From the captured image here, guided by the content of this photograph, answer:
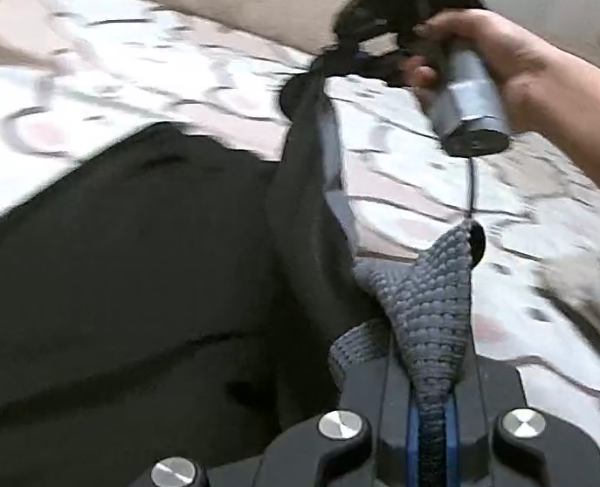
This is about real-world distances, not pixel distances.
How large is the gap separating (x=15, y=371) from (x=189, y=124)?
0.41 m

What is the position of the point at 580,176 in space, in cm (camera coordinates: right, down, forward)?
(56.5, -13.0, 97.2)

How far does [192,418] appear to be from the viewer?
11.10 inches

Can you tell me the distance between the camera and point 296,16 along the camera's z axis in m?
1.01

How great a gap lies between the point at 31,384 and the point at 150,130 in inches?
12.41

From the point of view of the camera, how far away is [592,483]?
60 millimetres

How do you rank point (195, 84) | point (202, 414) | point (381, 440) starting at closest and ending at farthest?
point (381, 440) → point (202, 414) → point (195, 84)

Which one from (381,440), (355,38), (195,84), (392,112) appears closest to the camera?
(381,440)

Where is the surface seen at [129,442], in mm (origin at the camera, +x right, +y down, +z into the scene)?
(-92, 102, 255)

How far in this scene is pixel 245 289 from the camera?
38.9cm

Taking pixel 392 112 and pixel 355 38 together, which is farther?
pixel 392 112

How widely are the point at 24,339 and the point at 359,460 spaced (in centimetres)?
26.3

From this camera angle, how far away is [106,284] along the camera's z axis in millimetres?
342

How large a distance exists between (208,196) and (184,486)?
1.361 ft

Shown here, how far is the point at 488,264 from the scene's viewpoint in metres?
0.56

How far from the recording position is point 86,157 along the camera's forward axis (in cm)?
44.8

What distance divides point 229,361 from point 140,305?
0.228 feet

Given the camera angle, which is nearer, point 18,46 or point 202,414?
point 202,414

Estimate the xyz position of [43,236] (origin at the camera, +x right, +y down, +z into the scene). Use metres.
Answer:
(-0.188, 0.000, 0.356)

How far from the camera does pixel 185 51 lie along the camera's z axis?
0.82 m

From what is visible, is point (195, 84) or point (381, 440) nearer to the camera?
point (381, 440)

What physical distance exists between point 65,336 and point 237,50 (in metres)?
0.74

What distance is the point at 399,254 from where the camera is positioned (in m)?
0.53
